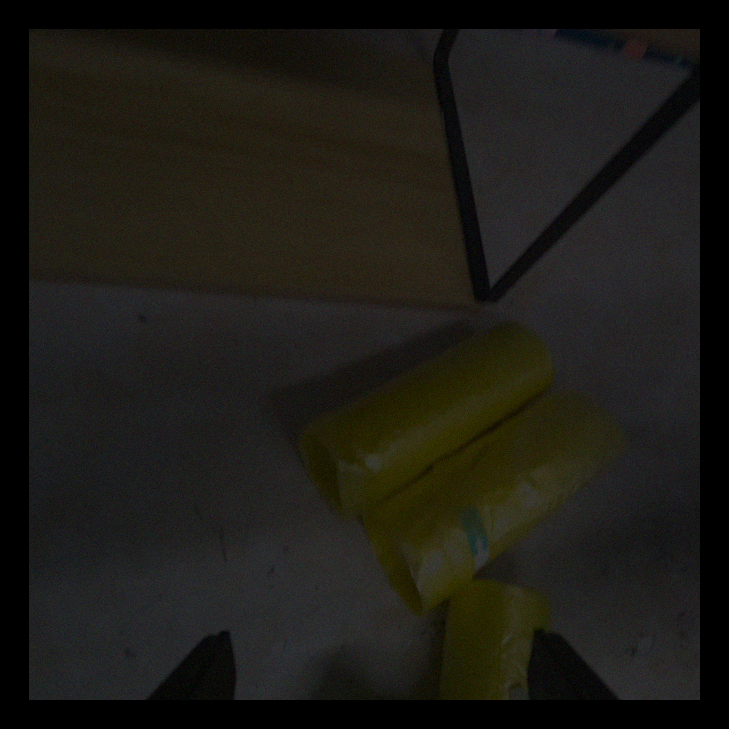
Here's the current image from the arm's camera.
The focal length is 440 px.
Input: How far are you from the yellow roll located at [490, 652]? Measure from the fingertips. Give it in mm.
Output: approx 115mm
